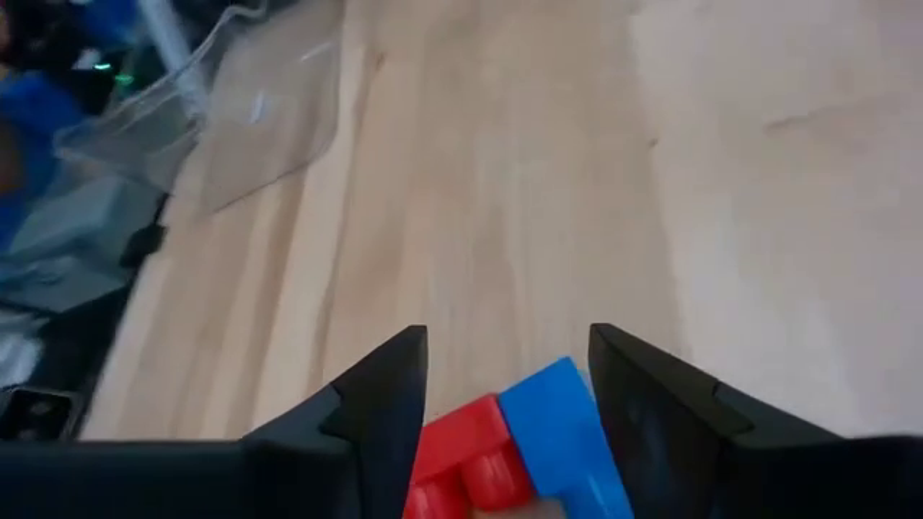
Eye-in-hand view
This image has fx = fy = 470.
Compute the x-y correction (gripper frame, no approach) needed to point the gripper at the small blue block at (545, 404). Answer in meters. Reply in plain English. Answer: Aligning the claw with the small blue block at (545, 404) in the tool frame takes 0.018 m right and 0.050 m down.
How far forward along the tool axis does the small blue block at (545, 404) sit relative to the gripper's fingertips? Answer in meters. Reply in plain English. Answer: The forward offset of the small blue block at (545, 404) from the gripper's fingertips along the gripper's pointing direction is 0.041 m.
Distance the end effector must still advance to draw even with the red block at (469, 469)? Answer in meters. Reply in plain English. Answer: Looking down the gripper's axis, the fingertips are behind the red block at (469, 469) by 0.039 m.
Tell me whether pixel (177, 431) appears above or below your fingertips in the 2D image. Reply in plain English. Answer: In the 2D image, pixel (177, 431) is below the fingertips.
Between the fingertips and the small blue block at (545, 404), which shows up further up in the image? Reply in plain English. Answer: The fingertips are further up in the image.
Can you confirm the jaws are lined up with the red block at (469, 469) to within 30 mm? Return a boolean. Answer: False
